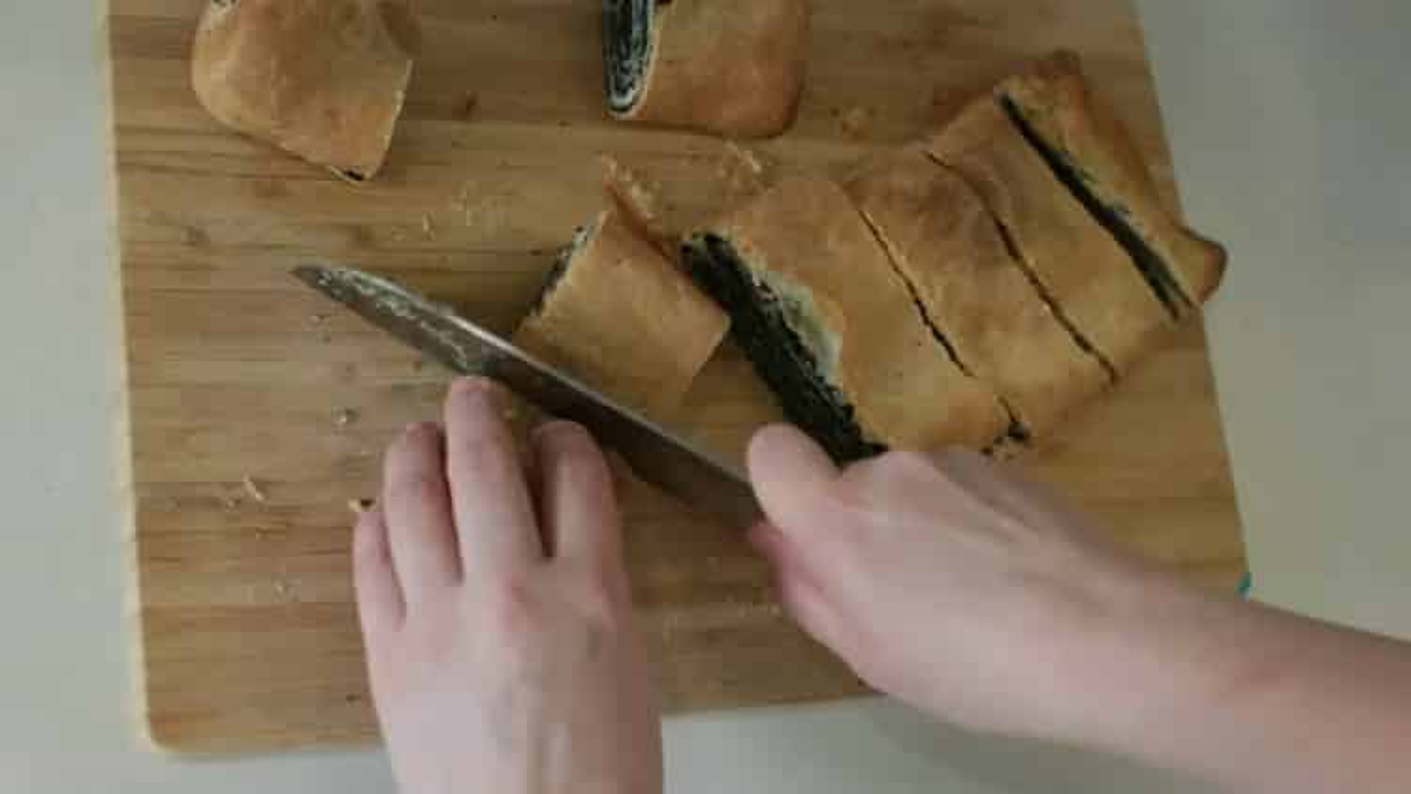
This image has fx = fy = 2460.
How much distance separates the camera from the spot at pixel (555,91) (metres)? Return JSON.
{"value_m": 0.99}
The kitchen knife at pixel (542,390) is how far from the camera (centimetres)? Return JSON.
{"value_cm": 92}
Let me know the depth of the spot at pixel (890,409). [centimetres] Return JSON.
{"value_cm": 97}
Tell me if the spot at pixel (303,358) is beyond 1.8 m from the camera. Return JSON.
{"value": false}
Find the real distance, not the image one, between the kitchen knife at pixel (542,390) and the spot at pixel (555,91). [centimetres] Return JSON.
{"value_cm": 14}
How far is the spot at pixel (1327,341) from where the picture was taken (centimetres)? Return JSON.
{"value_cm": 114}
